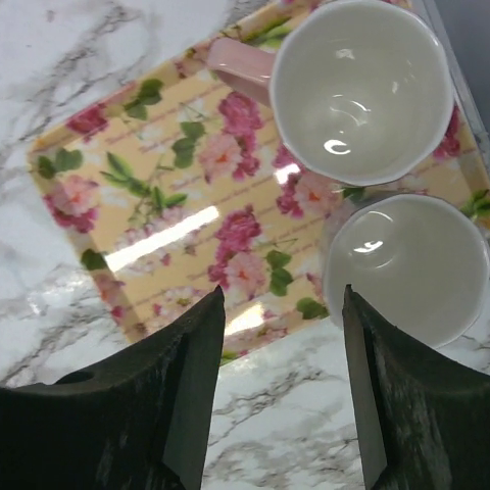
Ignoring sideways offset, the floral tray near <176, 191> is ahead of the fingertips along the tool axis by 5.8 inches.
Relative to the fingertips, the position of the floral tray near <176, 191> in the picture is higher.
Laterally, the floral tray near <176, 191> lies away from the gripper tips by 3.4 inches left.
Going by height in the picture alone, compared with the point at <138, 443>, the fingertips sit higher.
